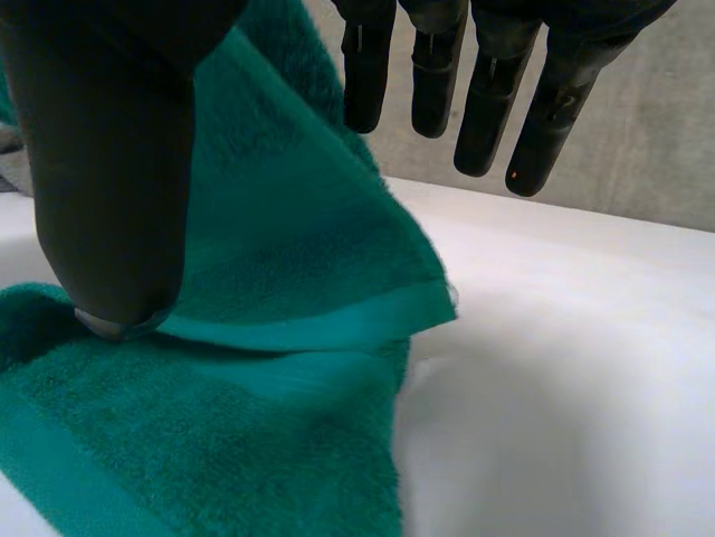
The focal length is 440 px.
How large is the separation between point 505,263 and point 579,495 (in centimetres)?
21.2

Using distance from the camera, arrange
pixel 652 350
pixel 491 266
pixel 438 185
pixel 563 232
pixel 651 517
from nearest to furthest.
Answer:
pixel 651 517 → pixel 652 350 → pixel 491 266 → pixel 563 232 → pixel 438 185

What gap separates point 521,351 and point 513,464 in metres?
0.076

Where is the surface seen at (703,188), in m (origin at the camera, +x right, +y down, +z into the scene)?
(0.356, -0.078, 0.444)

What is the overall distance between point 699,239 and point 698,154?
0.094 metres

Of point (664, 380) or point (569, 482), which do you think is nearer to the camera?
point (569, 482)

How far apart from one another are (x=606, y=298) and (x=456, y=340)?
121 mm

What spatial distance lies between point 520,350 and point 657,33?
1.372 ft

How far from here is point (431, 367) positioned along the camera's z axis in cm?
20.1

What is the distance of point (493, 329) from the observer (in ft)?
0.766

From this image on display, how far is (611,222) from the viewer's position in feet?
1.534

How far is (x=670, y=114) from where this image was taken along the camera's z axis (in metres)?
0.446

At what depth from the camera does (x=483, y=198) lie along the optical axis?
555mm

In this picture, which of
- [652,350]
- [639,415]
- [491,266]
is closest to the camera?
[639,415]

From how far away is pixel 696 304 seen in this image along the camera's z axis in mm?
270

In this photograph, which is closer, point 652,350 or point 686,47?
point 652,350

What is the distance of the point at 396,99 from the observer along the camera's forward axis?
2.166 ft

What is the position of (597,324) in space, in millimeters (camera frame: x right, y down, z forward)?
(134, 33, 240)

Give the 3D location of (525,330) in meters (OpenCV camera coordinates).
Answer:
(0.091, 0.035, 0.233)

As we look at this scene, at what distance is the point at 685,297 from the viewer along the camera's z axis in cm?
28.1

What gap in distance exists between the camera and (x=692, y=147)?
442 millimetres

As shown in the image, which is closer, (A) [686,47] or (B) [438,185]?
(A) [686,47]

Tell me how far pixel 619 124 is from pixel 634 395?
0.402 metres
